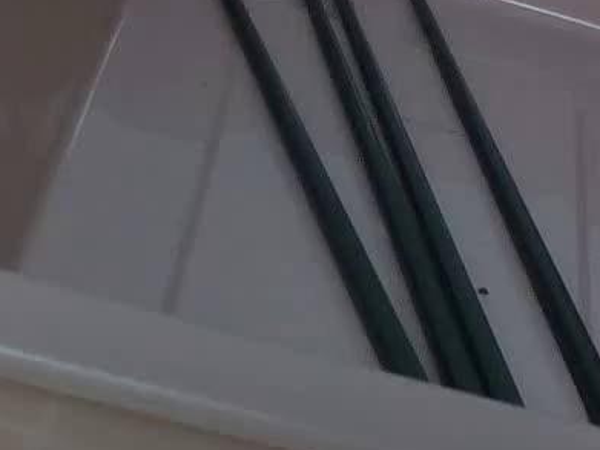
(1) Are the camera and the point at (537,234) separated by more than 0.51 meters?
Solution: No.
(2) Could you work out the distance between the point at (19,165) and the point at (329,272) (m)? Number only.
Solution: 0.074
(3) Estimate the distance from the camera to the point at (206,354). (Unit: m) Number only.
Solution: 0.169
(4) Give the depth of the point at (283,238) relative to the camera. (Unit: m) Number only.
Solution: 0.326
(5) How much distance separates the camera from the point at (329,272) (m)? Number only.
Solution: 0.321
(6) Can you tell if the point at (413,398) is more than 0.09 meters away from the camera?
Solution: Yes.
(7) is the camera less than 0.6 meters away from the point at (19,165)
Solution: Yes.
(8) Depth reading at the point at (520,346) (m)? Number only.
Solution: 0.319
